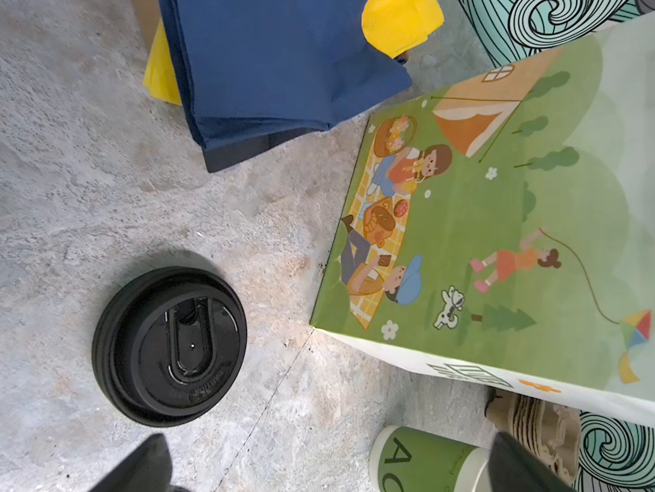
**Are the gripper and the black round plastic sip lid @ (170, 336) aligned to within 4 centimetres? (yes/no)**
No.

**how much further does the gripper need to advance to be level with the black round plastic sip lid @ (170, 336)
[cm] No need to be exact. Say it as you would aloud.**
Ten centimetres.

